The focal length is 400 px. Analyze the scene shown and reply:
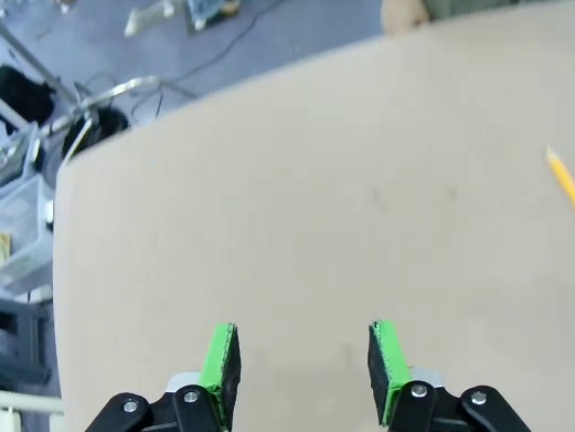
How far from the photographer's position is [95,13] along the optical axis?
2.389 m

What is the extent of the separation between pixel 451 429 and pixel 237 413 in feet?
0.678

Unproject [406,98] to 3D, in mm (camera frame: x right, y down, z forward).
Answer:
(104, -104, 332)

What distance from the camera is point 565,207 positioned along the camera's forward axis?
0.841ft

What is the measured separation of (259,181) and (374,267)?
12.1cm

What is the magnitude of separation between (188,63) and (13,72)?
1003 millimetres

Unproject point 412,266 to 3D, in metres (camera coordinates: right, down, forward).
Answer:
(0.088, 0.035, 0.272)

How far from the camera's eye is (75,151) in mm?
1678

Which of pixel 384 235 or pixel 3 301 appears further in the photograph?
pixel 3 301

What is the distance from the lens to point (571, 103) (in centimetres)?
28.9

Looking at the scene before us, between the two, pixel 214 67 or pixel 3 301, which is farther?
pixel 214 67

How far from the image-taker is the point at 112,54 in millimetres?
2057

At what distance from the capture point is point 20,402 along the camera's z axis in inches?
31.18

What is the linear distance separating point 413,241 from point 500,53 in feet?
0.710

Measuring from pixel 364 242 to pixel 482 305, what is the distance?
0.097 m

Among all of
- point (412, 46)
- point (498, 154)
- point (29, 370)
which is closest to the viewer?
point (498, 154)

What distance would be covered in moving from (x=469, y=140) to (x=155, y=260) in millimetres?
282

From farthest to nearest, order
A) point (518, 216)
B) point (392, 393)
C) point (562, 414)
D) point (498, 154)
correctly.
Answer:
1. point (498, 154)
2. point (518, 216)
3. point (562, 414)
4. point (392, 393)

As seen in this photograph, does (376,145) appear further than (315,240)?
Yes

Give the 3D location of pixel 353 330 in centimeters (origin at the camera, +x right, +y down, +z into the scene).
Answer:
(4.6, 7.9, 26.5)

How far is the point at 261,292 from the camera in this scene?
0.295 m

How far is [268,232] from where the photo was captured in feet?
1.027

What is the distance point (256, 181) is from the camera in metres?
0.336
